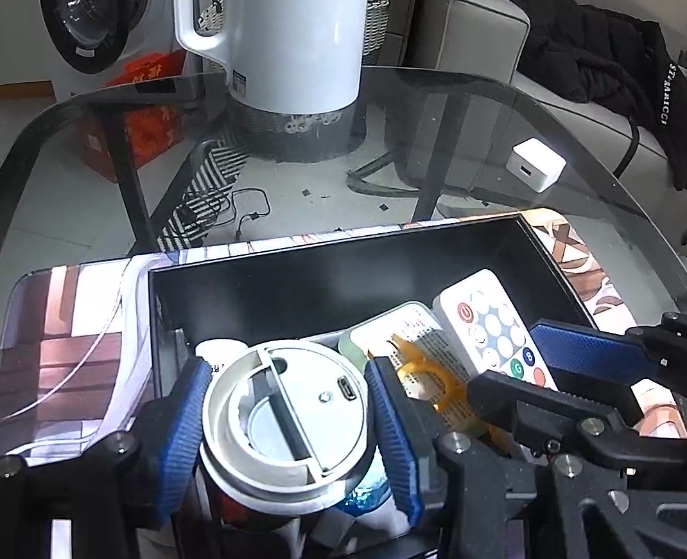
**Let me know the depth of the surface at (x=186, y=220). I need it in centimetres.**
Approximately 25.5 centimetres.

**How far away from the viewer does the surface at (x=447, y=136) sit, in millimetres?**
It's about 371 millimetres away.

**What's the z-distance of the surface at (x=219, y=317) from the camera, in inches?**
6.6 inches or so.

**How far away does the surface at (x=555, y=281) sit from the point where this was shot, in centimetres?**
Estimated at 16.2 centimetres.

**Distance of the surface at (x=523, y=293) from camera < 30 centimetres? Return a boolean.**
true

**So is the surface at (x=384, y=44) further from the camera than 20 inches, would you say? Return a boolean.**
true

